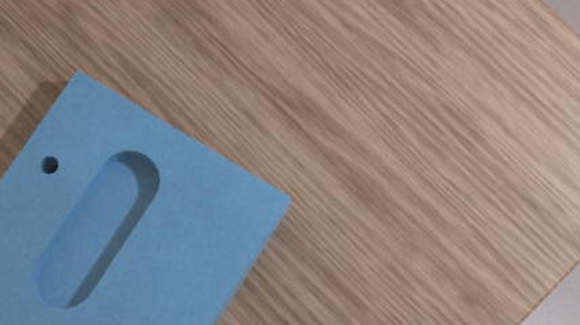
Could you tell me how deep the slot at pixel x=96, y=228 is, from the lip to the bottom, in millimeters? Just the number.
15
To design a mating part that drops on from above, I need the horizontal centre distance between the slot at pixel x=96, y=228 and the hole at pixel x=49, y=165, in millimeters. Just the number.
54
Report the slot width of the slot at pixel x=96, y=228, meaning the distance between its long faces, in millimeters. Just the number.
41
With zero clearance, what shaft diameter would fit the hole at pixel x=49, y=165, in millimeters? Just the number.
12
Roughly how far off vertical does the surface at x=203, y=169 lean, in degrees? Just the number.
90
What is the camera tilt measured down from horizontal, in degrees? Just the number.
75
